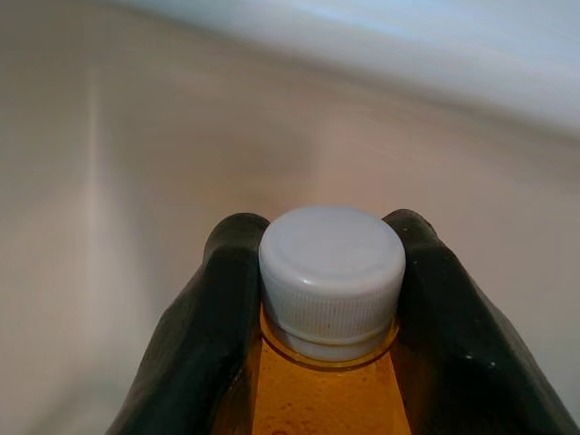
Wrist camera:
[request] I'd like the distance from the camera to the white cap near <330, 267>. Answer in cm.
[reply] Approximately 6.7 cm
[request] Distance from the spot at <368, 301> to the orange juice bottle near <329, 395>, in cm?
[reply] Approximately 2.4 cm
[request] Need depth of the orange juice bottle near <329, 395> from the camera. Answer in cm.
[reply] Approximately 7.6 cm
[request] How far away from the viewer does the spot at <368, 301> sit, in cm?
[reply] Approximately 6.5 cm
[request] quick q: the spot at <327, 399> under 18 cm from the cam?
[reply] Yes
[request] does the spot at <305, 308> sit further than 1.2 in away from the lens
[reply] Yes
